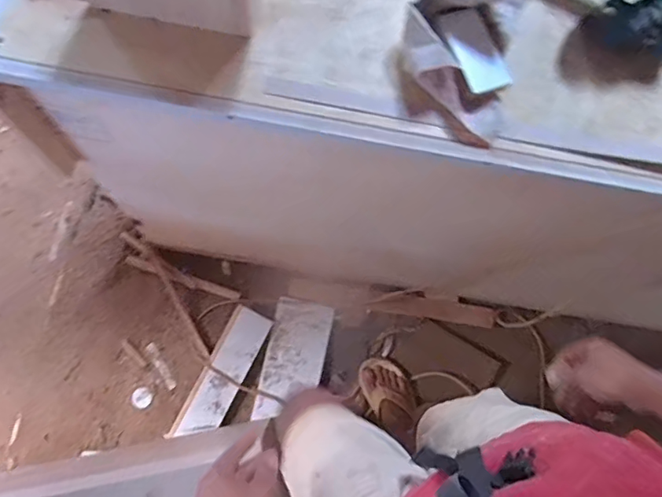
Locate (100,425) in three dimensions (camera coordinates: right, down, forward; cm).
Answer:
(-61.4, 47.2, 136.4)

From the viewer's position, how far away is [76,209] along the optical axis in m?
1.456

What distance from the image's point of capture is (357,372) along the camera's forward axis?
1.410 meters

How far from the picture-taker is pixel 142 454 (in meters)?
1.324

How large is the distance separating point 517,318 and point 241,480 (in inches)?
43.08

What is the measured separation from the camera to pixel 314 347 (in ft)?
4.675

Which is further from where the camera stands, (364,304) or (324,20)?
(364,304)

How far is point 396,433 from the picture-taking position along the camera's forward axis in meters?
1.293

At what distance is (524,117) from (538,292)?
35.68 inches

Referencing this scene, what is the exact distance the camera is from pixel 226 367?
4.497 feet

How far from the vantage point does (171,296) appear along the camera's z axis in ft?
4.591

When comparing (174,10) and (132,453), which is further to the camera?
(132,453)

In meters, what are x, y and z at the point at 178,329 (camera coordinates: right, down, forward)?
(-0.417, 0.220, 1.396)

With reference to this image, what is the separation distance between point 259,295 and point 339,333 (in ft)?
0.816

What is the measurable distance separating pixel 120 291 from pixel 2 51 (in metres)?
0.919

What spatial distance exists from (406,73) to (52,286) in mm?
1244

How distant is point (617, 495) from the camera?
1.189 feet

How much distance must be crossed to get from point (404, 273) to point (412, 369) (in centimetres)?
26.7

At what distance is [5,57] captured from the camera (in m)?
0.594

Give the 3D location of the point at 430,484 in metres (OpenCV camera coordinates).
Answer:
(0.095, 0.225, 0.488)

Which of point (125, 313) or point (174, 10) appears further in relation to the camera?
point (125, 313)
